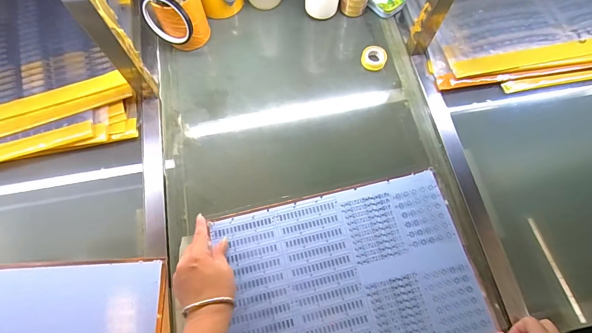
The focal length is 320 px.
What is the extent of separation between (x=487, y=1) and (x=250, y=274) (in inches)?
26.09

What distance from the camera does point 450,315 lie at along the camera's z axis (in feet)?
1.510

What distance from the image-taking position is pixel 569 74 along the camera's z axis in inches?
22.59

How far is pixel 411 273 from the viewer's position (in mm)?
475

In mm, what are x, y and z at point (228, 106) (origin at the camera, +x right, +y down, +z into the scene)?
(-119, -106, 567)

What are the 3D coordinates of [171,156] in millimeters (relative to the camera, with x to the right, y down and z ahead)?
(-208, -16, 535)

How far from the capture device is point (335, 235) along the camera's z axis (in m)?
0.492

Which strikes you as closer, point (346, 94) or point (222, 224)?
point (222, 224)

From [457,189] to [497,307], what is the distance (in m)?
0.178

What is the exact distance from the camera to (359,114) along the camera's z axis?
0.563 m

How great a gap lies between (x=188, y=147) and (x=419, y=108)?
0.408 metres

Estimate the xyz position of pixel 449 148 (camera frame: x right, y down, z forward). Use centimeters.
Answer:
(25.8, -3.0, 53.9)

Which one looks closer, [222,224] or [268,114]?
[222,224]

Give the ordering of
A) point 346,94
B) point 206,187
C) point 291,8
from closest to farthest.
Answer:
point 206,187 < point 346,94 < point 291,8

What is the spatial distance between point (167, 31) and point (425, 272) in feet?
1.928

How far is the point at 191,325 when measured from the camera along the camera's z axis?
1.200 ft

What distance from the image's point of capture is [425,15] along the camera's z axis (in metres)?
0.523

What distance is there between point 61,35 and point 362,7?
0.563 m

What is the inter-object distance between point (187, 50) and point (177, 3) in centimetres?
10.7

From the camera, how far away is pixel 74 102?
1.766ft

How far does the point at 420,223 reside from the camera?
0.499 meters

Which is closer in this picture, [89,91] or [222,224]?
[222,224]

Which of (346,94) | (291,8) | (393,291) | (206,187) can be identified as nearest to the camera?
(393,291)
